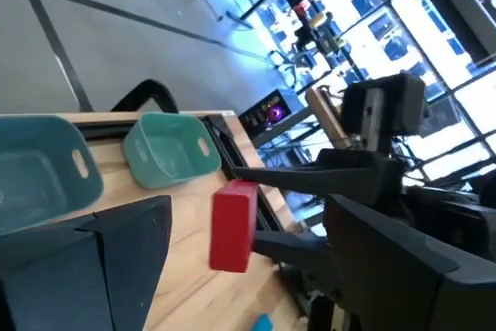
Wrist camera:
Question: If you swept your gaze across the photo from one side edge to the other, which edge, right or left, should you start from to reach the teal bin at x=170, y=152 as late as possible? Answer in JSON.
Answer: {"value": "right"}

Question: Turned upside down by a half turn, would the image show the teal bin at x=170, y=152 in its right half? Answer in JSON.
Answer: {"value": "yes"}

